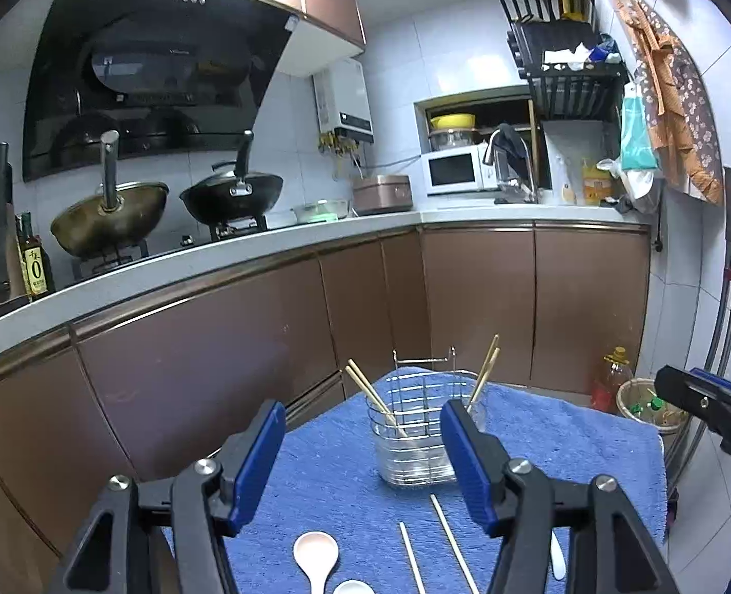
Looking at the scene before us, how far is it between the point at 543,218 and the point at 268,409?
1096 millimetres

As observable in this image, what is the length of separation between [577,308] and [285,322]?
0.976 metres

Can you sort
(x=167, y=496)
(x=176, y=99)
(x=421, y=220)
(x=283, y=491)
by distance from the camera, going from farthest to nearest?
(x=421, y=220) > (x=176, y=99) > (x=283, y=491) > (x=167, y=496)

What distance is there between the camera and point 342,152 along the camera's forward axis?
5.362 feet

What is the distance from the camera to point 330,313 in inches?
31.20

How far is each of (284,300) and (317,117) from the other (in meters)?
1.273

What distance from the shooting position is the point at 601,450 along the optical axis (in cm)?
32.9

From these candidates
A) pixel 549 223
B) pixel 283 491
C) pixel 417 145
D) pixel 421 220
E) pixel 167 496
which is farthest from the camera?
pixel 417 145

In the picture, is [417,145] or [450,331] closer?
[450,331]

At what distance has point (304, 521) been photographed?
0.314 meters

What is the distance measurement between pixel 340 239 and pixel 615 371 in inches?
38.38

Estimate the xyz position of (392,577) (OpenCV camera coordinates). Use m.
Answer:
(0.029, 0.288, 0.228)

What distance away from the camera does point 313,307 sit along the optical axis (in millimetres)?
740

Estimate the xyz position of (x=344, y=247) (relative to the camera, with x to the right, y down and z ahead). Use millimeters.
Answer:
(-55, -132, 828)

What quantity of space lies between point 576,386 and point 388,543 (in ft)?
3.557

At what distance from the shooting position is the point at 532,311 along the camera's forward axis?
1049 millimetres

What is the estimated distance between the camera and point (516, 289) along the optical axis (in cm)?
106.7

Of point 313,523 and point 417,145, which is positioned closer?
point 313,523

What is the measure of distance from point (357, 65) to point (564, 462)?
2.019 metres

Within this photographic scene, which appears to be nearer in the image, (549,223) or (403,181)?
(549,223)

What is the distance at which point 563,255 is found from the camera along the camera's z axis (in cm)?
93.2

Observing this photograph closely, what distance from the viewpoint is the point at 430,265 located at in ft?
4.076

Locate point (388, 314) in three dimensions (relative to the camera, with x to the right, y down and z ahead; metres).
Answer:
(0.077, 0.057, 1.040)
